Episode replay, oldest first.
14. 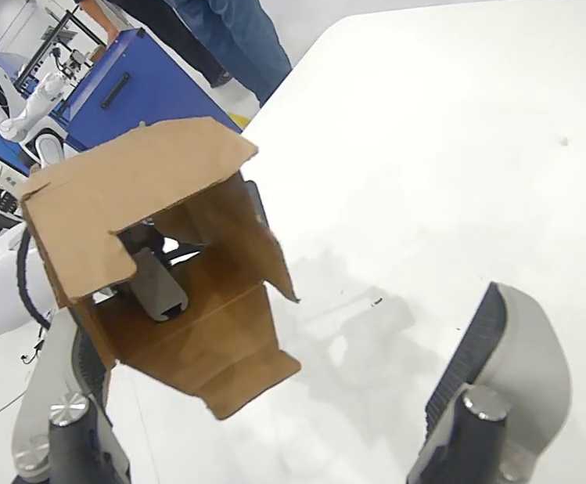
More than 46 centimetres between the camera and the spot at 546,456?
no
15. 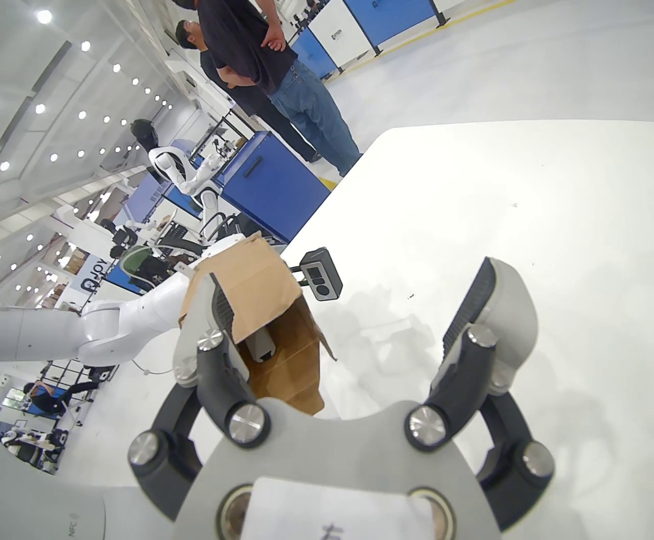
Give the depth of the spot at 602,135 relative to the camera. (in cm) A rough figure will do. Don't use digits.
thirty-three centimetres
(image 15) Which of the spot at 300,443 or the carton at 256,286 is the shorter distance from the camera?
the spot at 300,443
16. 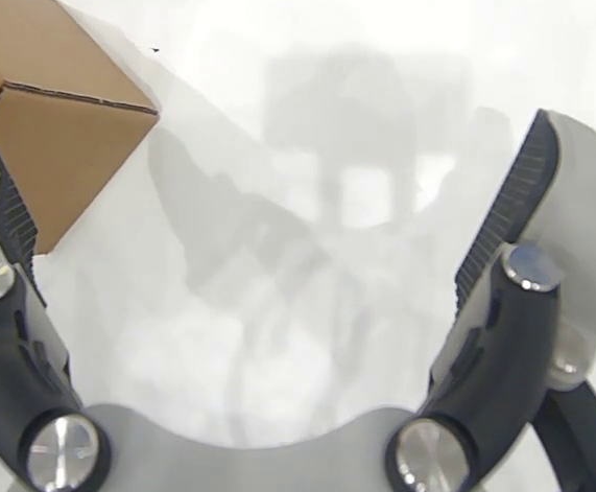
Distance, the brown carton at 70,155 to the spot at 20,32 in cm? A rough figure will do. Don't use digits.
four centimetres
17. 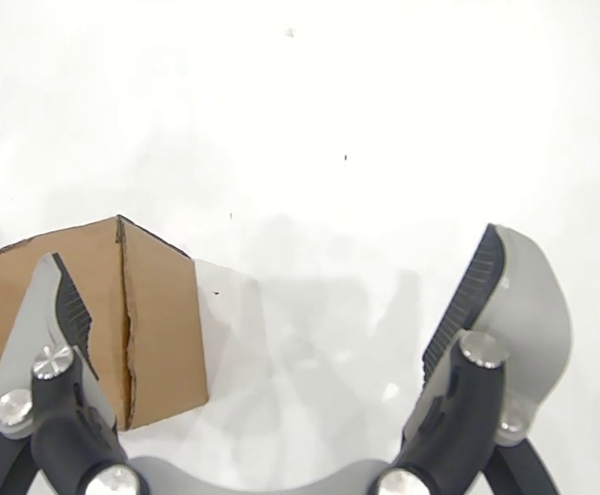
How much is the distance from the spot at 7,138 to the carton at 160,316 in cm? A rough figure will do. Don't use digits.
twenty-three centimetres
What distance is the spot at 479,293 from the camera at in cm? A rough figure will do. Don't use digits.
nine centimetres
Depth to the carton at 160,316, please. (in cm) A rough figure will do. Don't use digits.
seventeen centimetres
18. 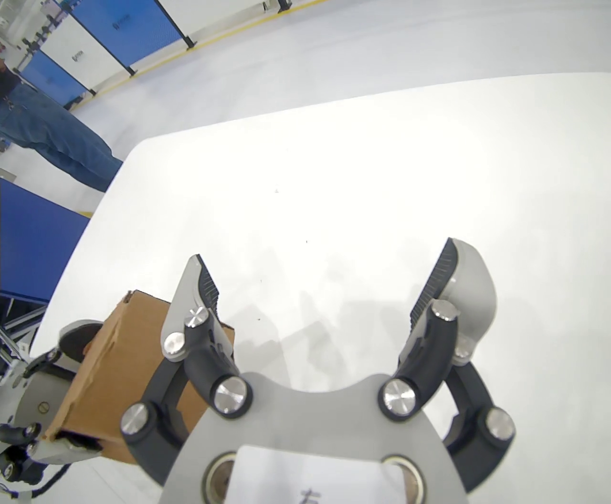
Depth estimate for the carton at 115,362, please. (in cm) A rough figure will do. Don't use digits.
twelve centimetres
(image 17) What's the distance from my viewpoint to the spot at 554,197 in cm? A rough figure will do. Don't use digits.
twenty-three centimetres
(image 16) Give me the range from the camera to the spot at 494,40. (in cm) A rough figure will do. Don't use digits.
seventeen centimetres
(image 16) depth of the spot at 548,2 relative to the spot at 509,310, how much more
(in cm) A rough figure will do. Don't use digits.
eight centimetres
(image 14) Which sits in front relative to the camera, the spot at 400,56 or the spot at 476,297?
the spot at 476,297
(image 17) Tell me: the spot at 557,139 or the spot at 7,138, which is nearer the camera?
the spot at 557,139
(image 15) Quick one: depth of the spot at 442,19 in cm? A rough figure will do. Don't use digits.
two hundred ninety-five centimetres
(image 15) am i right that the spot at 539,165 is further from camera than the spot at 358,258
no
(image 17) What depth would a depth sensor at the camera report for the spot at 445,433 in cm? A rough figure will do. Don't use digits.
seven centimetres
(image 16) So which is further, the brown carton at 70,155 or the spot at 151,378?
the spot at 151,378
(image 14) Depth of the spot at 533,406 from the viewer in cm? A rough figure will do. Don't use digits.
eight centimetres
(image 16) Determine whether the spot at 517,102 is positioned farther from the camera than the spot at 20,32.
yes
